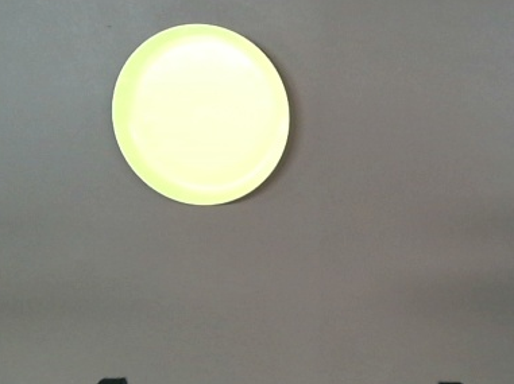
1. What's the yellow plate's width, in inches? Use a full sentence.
The span of the yellow plate from edge to edge is 7.1 inches.
